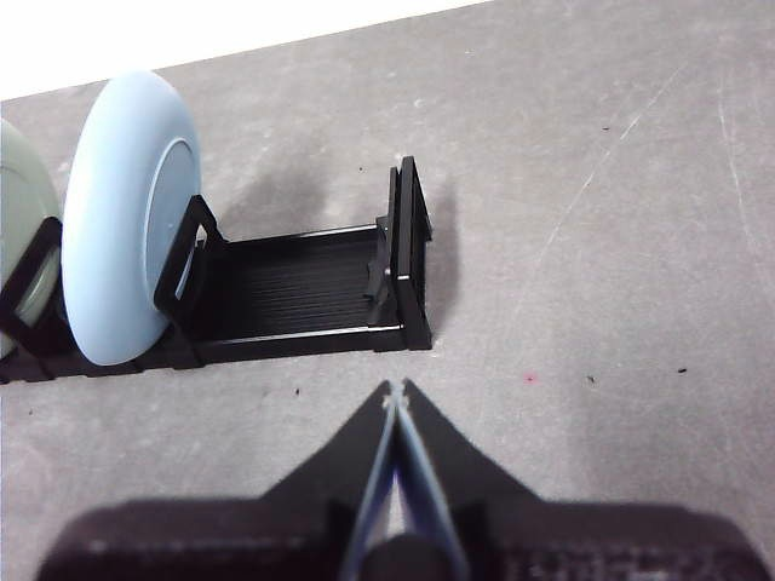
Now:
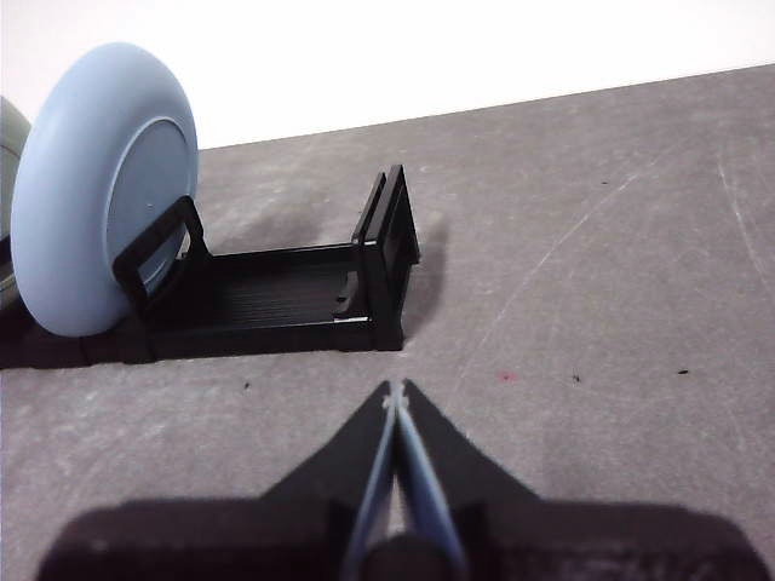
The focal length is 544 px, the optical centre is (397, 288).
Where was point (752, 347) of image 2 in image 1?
[741, 343]
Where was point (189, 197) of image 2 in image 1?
[199, 196]
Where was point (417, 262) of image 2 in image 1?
[430, 239]
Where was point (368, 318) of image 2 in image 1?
[400, 326]
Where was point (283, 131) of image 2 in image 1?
[253, 41]
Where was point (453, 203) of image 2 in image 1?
[455, 157]
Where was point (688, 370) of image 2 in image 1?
[686, 369]
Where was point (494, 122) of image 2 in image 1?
[485, 30]
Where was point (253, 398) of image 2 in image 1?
[307, 406]
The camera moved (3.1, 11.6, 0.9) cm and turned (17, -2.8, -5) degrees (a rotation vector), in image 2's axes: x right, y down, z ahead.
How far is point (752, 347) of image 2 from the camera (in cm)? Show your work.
In image 1: (741, 343)
Lens distortion: small
Corrected for the turn = (741, 343) rotated by (-17, 2.8, 5) degrees = (799, 558)
Shift in y = 558 − 347 = 211 px
Pixels from centre = 558 − 288 = 270 px
Depth = (focal length × move down − pixels from centre × move ahead) / shift = (544 × 11.6 − 270 × 0.9) / 211 = (6310.4 − 243) / 211 = 6067.4 / 211 = 28.8 cm
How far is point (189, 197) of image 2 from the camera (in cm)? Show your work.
In image 1: (199, 196)
Lens distortion: small
Corrected for the turn = (199, 196) rotated by (-17, 2.8, 5) degrees = (232, 343)
Shift in y = 343 − 197 = 146 px
Pixels from centre = 343 − 288 = 55 px
Depth = (focal length × move down − pixels from centre × move ahead) / shift = (544 × 11.6 − 55 × 0.9) / 146 = (6310.4 − 49.5) / 146 = 6260.9 / 146 = 42.9 cm
